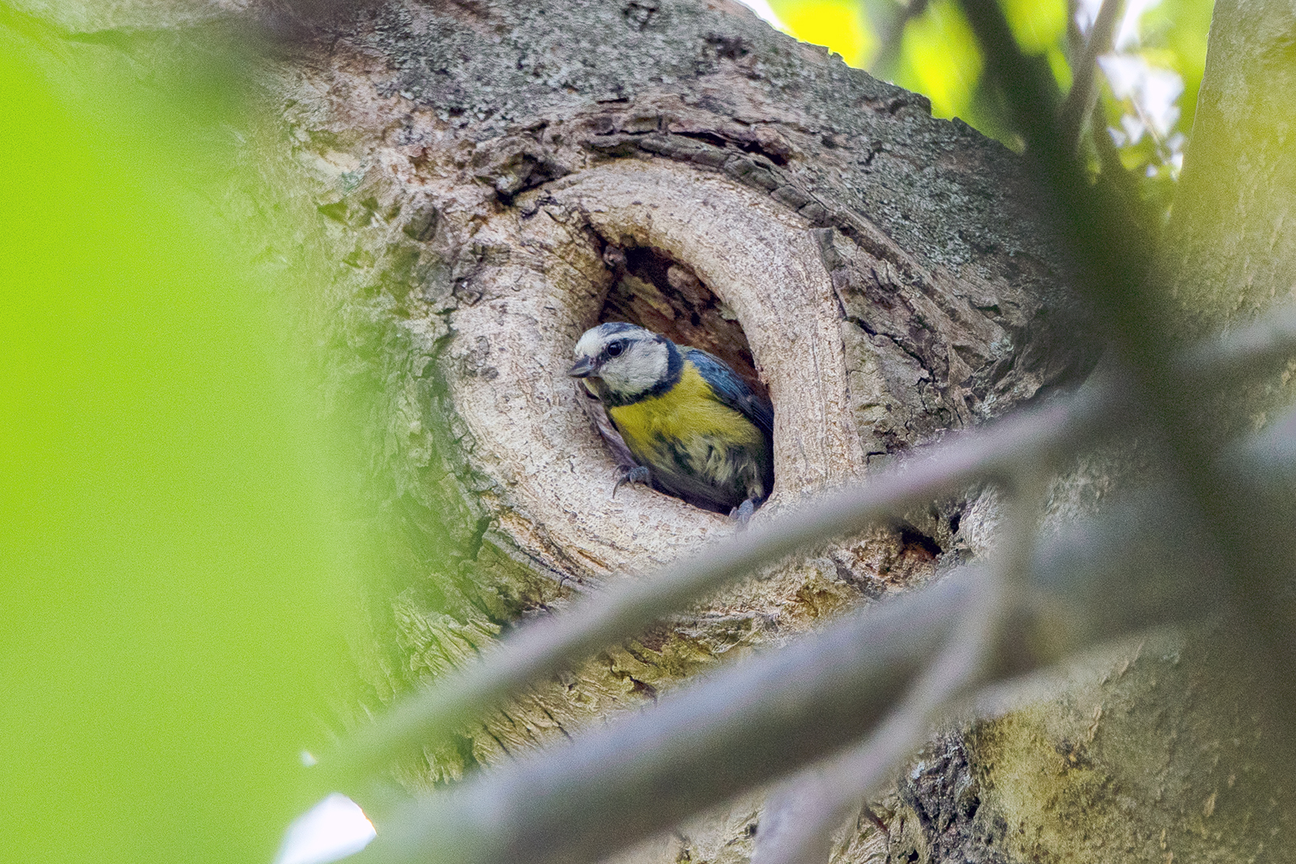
* **depth of the blue tit bird at 682,419 (mm):** 450
* **pixel 560,274/pixel 70,693 closer to camera:** pixel 70,693
* **sensor-to-pixel 1229,512 distance (mm):** 183
* **pixel 249,507 to the blue tit bird at 682,419 straight line (mm):** 278
* **pixel 249,507 camera depth (mm):** 177
